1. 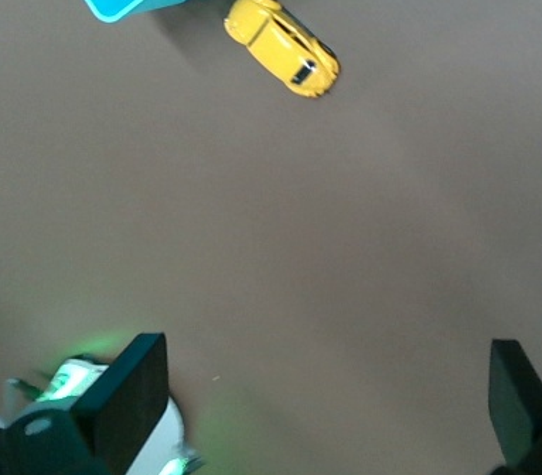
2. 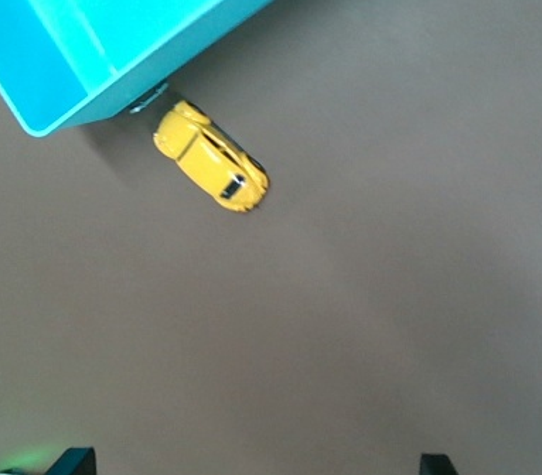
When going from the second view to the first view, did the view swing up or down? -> Down.
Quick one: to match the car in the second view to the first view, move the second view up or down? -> Up.
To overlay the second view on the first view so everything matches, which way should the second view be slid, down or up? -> Up.
